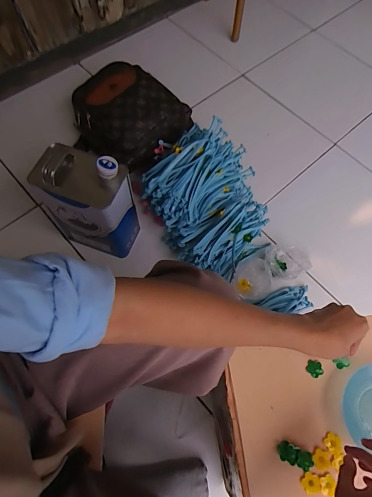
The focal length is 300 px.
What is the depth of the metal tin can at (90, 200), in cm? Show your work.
Edge pixels: (27, 177), (138, 218)
Actual size ~ 25.6 cm
Size in pixels = sqrt((138 - 27)**2 + (218 - 177)**2) = 118 px
Depth = focal length * actual size / size in pixels = 300 * 25.6 / 118 = 65.1 cm
